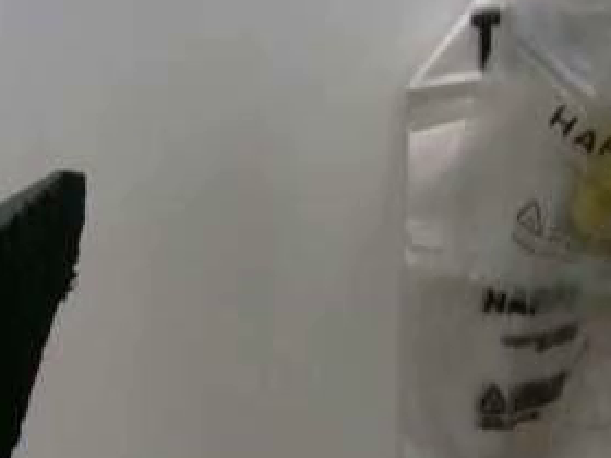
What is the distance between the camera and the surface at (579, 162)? 18.6 inches
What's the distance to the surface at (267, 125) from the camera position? 19.5 inches
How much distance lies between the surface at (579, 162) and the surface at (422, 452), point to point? 7.5 inches
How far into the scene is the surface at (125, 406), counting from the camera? 21.7 inches
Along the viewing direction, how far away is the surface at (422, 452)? 20.6 inches
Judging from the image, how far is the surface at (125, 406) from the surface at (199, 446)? 2.5 inches
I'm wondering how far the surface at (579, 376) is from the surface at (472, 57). 8.7 inches
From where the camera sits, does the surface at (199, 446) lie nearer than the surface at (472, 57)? No
